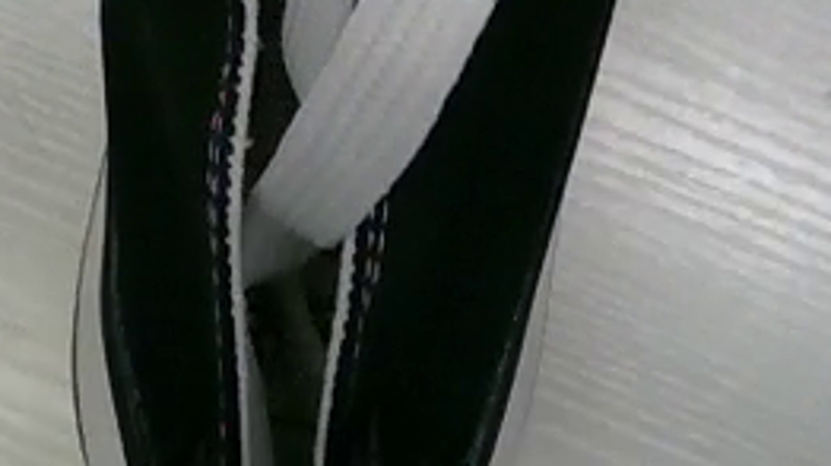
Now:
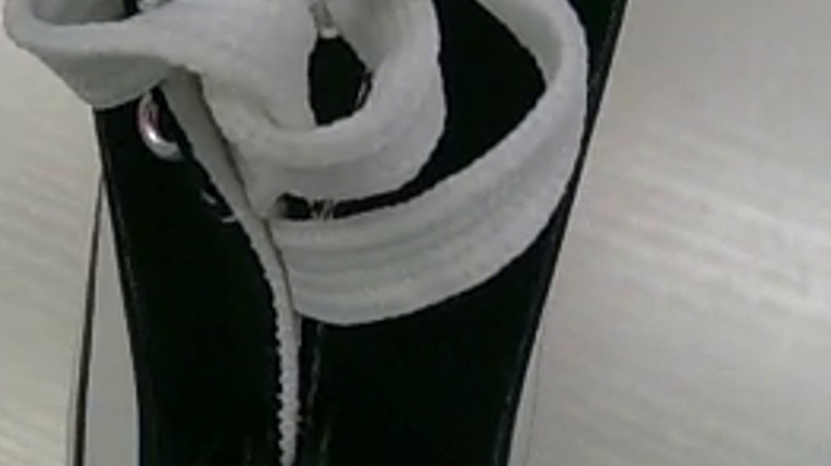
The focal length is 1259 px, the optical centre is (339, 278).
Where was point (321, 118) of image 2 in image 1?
moved
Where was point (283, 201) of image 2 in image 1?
moved
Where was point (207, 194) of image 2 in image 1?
moved
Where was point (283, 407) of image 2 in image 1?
moved
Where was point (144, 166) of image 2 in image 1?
moved
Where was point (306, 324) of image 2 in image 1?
moved
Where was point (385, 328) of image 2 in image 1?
moved
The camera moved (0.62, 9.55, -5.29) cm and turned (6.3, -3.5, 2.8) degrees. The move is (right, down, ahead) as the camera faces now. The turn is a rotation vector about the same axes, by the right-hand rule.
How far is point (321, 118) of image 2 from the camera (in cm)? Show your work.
Match in image 1: it moved, so can't triangulate
Depth ≈ 12.0 cm
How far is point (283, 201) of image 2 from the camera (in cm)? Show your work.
Match in image 1: it moved, so can't triangulate
Depth ≈ 12.1 cm
